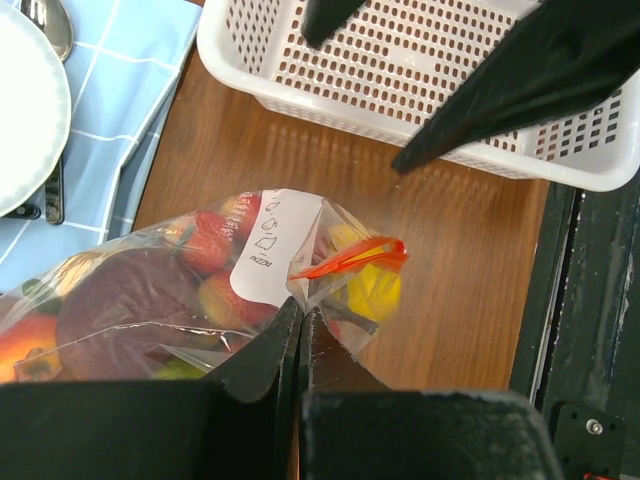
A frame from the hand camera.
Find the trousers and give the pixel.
This photo doesn't show any trousers.

